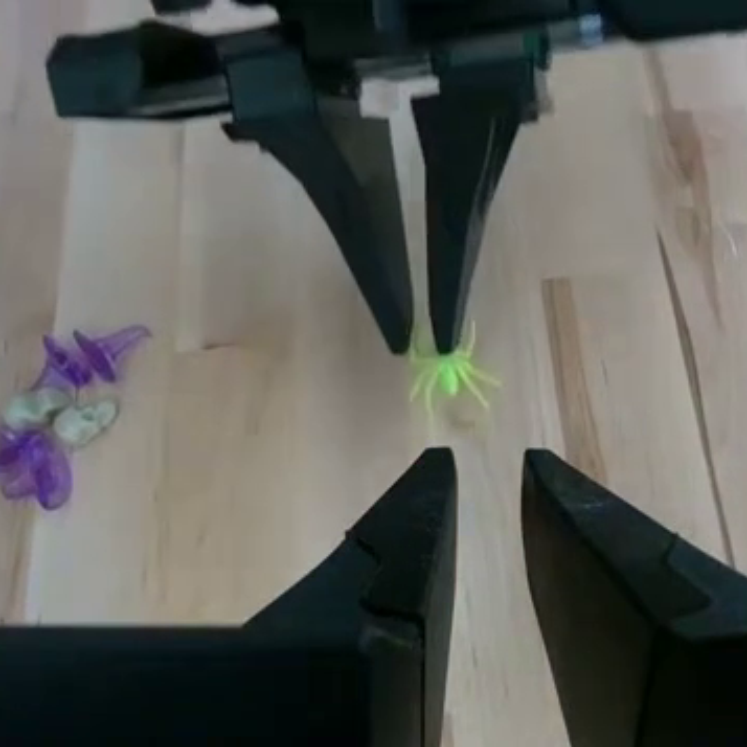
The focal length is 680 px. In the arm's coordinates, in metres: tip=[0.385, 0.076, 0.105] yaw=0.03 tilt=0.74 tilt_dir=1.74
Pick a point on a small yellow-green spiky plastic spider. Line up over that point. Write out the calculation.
Small yellow-green spiky plastic spider: pixel (448, 373)
Going straight down, the gripper lands at: (515, 559)
Offset right in the picture ≈ -0.019 m
Offset up in the picture ≈ 0.061 m
Picture right, in the arm's axes = (cos(yaw), sin(yaw)) = (cos(0.03), sin(0.03)) = (1.000, 0.030)
Picture up, in the arm's axes = (-sin(yaw), cos(yaw)) = (-0.030, 1.000)
Move = offset right × picture right + offset up × picture up = -0.019 × (1.000, 0.030) + 0.061 × (-0.030, 1.000) = (-0.021, 0.060) m
New position = tip + move = (0.385, 0.076) + (-0.021, 0.060) = (0.364, 0.136) m
Distance to move = √((-0.021)² + 0.060²) = 0.064 m
Lined up already (within 0.02 m)? 0.064 ≥ 0.02, so no
